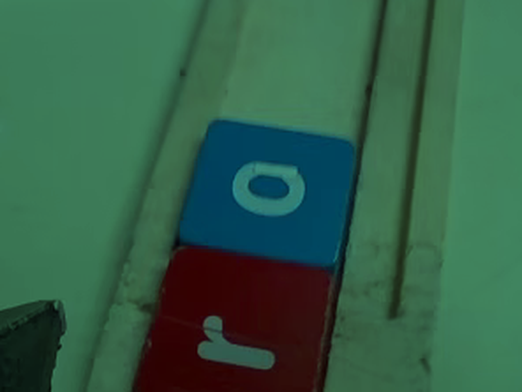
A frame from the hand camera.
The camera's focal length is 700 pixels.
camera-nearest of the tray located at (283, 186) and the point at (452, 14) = tray located at (283, 186)
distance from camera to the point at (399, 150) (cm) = 16.7
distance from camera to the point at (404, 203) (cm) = 15.8
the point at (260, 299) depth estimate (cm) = 13.5
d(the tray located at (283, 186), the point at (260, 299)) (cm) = 2.7
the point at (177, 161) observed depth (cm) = 16.2
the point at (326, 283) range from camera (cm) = 13.8
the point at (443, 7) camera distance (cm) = 19.4
